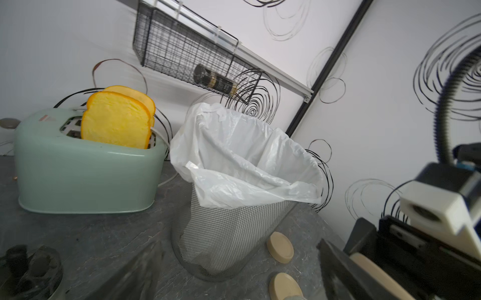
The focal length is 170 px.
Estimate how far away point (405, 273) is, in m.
0.194
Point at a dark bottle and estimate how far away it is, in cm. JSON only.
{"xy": [213, 80], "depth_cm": 38.7}
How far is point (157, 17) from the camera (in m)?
0.384
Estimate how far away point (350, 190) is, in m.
0.724
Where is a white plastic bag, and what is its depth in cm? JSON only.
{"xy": [246, 166], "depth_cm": 21.7}
